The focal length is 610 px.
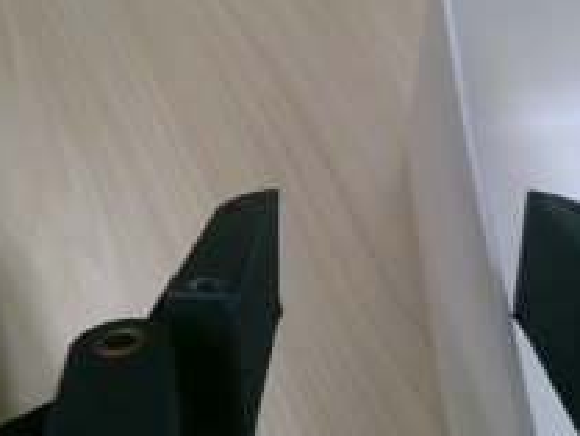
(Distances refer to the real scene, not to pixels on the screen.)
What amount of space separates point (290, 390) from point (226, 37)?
0.578 ft

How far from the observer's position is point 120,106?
0.994ft

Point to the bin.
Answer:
(456,317)

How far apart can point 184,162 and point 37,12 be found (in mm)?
122

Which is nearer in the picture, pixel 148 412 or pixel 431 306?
pixel 148 412

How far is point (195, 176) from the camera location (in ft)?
0.94

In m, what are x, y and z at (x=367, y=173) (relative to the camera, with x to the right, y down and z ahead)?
(0.037, -0.021, 0.280)

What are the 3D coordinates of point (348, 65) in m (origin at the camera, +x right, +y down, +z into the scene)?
(0.030, -0.077, 0.298)

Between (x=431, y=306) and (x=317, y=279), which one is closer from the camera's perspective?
(x=431, y=306)

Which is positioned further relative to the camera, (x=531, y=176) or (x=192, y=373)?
(x=531, y=176)

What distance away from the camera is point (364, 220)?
0.897 ft

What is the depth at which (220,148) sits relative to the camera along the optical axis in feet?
0.95

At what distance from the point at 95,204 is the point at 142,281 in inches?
1.77

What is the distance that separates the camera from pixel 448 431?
0.24 m

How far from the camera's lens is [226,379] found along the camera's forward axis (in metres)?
0.07

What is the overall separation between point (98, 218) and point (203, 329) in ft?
0.74

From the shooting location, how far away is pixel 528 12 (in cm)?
21.8

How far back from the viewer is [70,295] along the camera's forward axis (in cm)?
27.7
